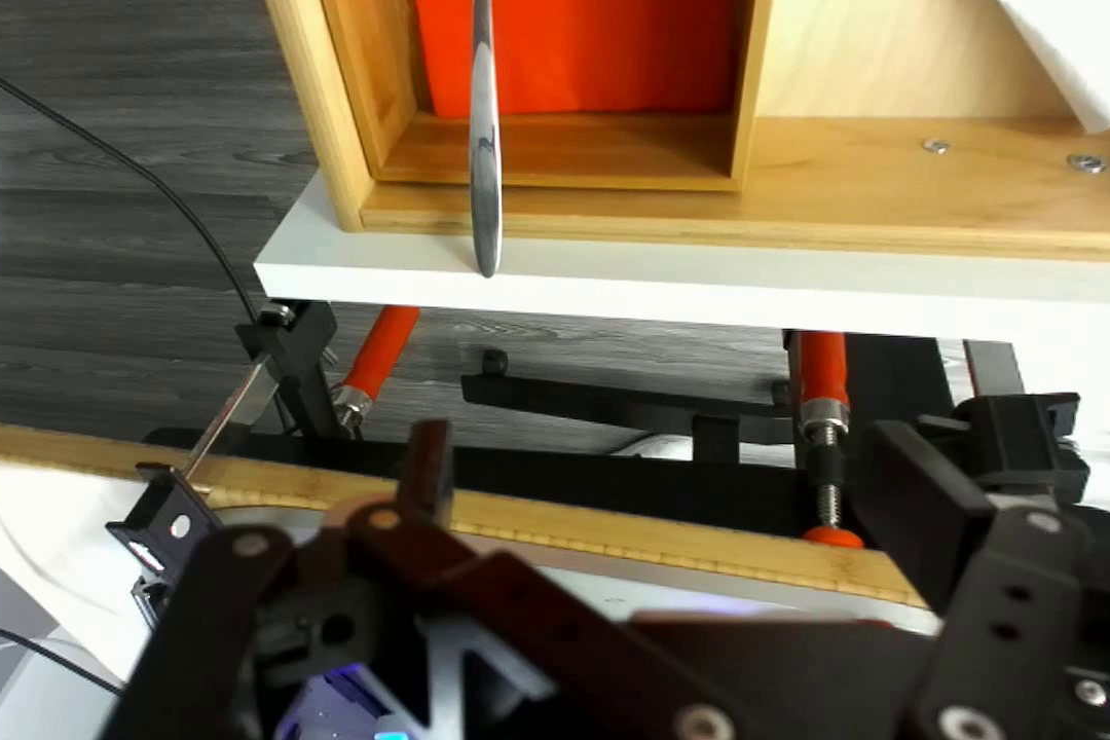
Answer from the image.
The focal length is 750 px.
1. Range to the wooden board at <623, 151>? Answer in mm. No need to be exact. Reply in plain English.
The wooden board at <623, 151> appears at a camera distance of 309 millimeters.
